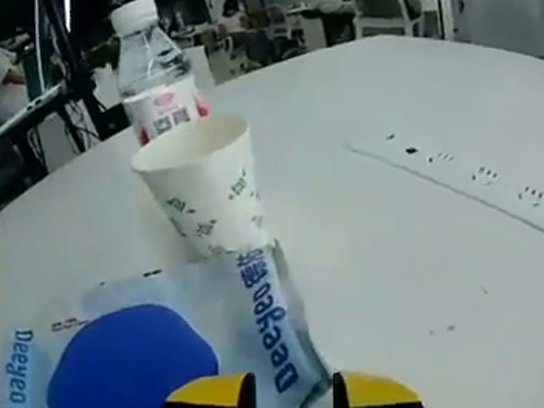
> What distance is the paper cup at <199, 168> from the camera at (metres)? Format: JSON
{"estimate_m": 0.166}
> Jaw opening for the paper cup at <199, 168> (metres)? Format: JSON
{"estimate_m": 0.059}
